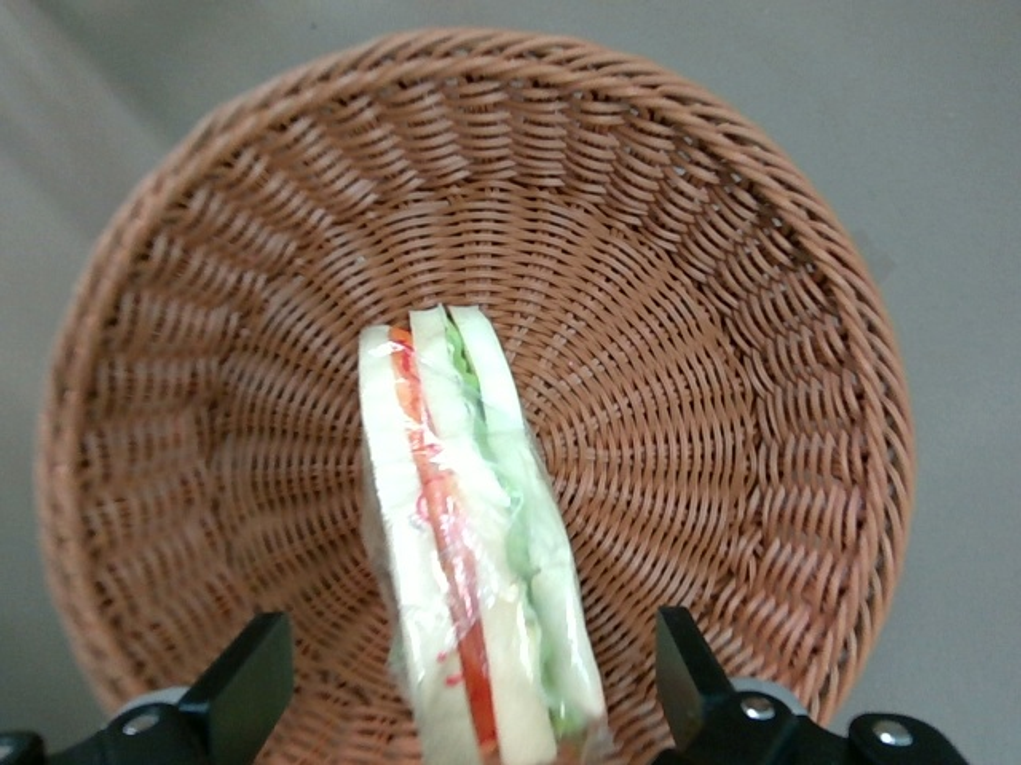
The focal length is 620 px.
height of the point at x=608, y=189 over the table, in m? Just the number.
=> 0.021
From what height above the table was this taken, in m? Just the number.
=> 0.261
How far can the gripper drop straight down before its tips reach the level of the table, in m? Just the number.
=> 0.098
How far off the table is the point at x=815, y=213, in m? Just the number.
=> 0.059
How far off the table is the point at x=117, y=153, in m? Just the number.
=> 0.000
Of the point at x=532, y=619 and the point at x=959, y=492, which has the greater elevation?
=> point at x=532, y=619
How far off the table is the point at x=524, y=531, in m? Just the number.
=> 0.091
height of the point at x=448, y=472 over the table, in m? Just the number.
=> 0.079
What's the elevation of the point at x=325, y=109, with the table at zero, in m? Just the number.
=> 0.048
